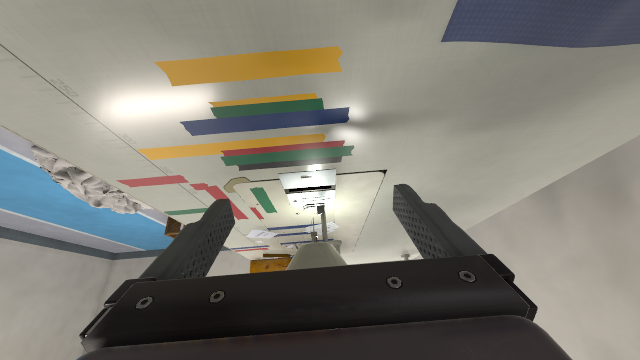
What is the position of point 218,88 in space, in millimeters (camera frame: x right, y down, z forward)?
(-66, -59, 153)

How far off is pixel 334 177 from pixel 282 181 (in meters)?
0.060

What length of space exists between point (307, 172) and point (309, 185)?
32 mm

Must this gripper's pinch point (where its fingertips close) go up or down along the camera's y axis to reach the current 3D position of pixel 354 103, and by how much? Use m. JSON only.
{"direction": "up", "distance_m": 0.073}

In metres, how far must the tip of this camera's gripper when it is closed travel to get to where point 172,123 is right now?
0.123

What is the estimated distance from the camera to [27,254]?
2.458 m

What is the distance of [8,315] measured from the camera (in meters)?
2.274

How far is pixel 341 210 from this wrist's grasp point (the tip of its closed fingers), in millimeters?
211

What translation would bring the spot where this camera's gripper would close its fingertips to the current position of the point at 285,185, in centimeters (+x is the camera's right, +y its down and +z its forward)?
(-3.6, -1.0, 11.5)

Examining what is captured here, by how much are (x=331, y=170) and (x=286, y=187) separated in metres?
0.063

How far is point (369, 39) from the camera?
131mm

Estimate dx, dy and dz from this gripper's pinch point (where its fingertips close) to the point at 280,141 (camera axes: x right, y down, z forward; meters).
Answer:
(-0.030, -0.050, 0.043)

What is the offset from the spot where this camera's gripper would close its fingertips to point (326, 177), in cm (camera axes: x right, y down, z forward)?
(1.2, -2.0, 10.5)

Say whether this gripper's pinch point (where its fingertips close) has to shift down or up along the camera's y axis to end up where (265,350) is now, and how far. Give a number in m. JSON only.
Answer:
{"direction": "down", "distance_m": 0.021}

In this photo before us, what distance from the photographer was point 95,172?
227mm

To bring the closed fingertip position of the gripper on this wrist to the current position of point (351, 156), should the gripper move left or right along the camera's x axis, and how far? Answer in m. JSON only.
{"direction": "right", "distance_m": 0.037}

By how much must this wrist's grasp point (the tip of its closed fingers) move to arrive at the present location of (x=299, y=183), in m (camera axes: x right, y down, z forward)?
(-0.019, -0.013, 0.113)

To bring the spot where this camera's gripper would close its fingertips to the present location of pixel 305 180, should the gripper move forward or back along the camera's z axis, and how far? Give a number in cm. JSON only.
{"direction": "forward", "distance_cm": 10.8}

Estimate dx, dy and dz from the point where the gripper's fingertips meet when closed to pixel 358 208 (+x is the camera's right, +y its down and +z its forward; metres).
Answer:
(0.065, 0.028, 0.203)

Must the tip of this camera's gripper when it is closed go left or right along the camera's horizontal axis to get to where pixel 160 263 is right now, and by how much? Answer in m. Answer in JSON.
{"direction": "left", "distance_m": 0.064}
